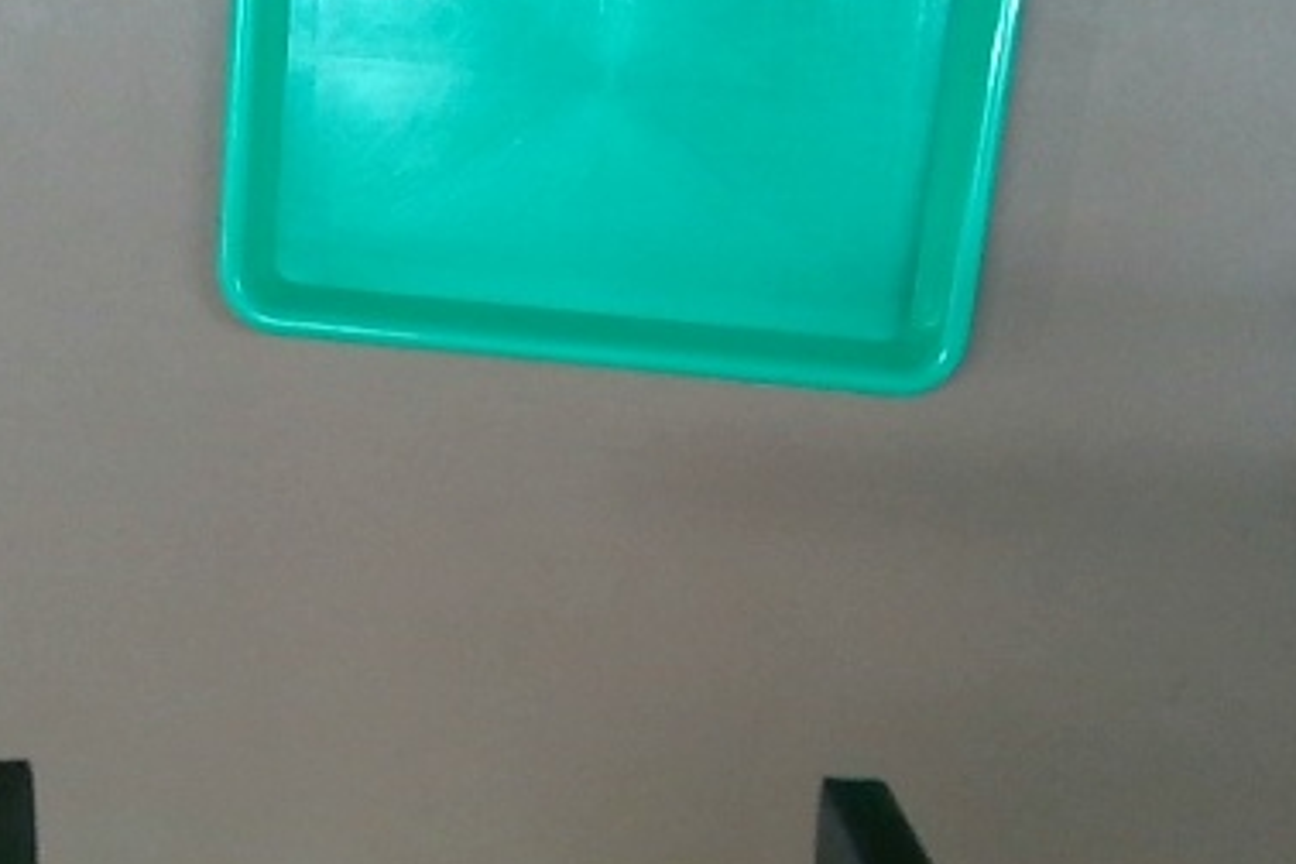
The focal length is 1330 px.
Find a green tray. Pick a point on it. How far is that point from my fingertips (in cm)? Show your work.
Where the fingertips would meet: pixel (428, 853), depth ≈ 16.4 cm
Green tray: pixel (625, 63), depth ≈ 59.7 cm
Forward = object depth - fingertip depth = 59.7 - 16.4 = 43.3 cm
Right of the fingertips ≈ 6.2 cm
Down from the fingertips ≈ -19.1 cm
Total distance = sqrt(forward^2 + right^2 + down^2) = sqrt(43.3^2 + 6.2^2 + (-19.1)^2) = 47.7 cm
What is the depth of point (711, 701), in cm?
65.8
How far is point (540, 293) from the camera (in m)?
0.621
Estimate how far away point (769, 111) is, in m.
0.599
